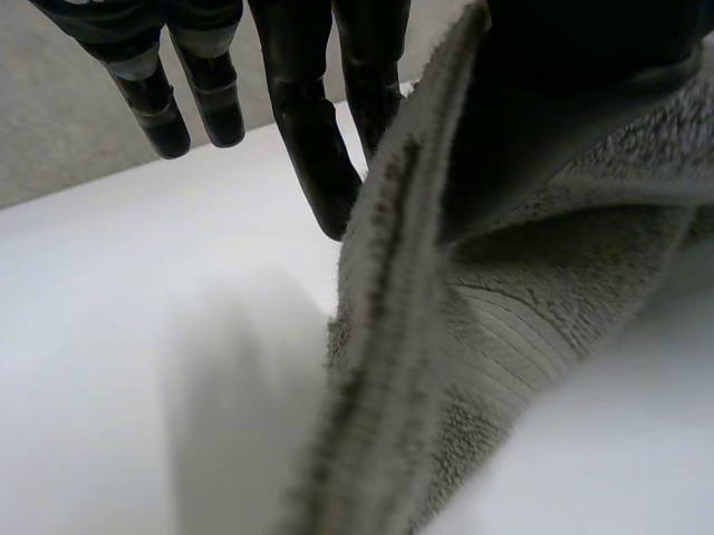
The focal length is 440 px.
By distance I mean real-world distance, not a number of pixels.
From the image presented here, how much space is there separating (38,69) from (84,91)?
49 mm

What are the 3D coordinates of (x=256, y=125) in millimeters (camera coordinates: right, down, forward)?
(-155, -221, 662)

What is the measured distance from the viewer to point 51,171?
0.57 metres

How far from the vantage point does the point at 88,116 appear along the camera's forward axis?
565 millimetres

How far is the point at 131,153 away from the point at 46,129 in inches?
3.86

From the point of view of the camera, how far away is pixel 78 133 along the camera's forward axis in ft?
1.86

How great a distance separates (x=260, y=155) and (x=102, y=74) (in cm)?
22.6

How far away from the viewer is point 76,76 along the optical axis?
1.773 ft

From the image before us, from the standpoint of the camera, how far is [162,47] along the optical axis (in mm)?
564

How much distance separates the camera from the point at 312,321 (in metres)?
0.27

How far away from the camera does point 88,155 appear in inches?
23.01

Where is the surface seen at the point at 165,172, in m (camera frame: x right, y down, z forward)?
(-0.250, -0.129, 0.567)

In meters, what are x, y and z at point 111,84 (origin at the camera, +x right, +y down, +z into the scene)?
(-0.319, -0.242, 0.560)

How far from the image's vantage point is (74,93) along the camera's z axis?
54.7 cm

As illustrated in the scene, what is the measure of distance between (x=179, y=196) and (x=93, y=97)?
213 mm

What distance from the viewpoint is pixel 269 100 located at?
0.66 metres
